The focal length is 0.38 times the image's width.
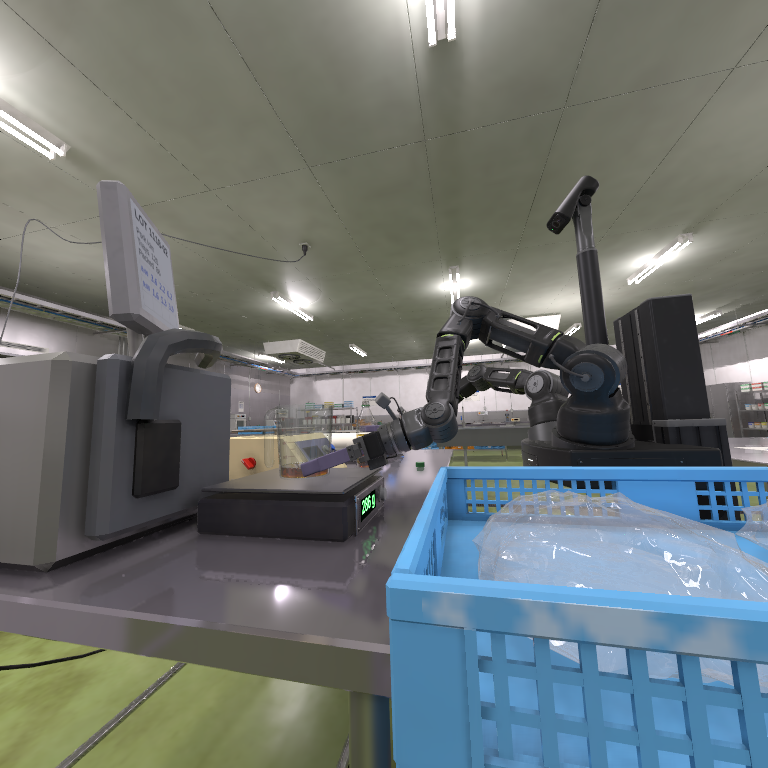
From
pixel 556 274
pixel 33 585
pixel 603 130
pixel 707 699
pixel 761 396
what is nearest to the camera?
pixel 707 699

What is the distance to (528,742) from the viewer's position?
0.182 m

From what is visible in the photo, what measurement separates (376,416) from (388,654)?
10872mm

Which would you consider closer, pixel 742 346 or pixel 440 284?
pixel 440 284

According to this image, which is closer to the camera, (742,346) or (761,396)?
(761,396)

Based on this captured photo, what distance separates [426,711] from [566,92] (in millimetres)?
3017

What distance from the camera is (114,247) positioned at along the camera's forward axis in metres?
0.551

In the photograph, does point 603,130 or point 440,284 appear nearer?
point 603,130

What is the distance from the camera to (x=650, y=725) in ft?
0.485

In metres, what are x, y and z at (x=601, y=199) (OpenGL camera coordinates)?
(2.105, 1.786, -3.095)

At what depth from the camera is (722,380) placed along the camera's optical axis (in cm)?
787.8

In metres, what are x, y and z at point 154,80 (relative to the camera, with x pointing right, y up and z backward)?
(-1.370, 1.811, -1.909)

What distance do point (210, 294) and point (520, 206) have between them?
4480 mm

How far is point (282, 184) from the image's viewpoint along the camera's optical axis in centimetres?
276.7

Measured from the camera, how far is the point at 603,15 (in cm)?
166.8

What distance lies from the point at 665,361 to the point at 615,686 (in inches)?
33.16

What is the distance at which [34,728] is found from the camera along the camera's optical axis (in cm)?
107.4

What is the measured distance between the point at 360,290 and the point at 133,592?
4.983 meters

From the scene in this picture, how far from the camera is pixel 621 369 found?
25.31 inches

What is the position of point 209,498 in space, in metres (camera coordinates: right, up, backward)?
(-0.308, -0.202, -0.564)

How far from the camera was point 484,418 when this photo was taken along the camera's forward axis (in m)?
10.250

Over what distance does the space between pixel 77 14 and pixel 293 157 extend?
1.220 metres

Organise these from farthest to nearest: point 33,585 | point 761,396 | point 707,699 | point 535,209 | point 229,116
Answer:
point 761,396
point 535,209
point 229,116
point 33,585
point 707,699
